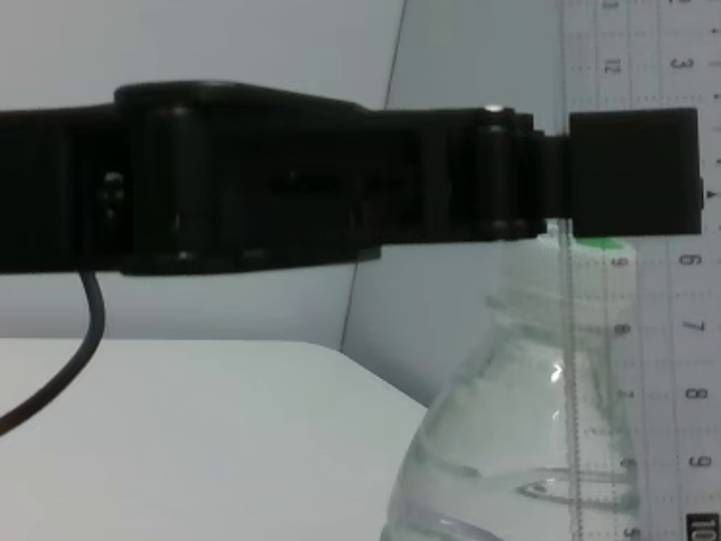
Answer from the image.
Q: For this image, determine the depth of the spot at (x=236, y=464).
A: 56.7 cm or so.
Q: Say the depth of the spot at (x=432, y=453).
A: 27.0 cm.
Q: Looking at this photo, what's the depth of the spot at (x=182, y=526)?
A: The spot at (x=182, y=526) sits about 49.3 cm away.
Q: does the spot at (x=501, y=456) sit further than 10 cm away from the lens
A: Yes.
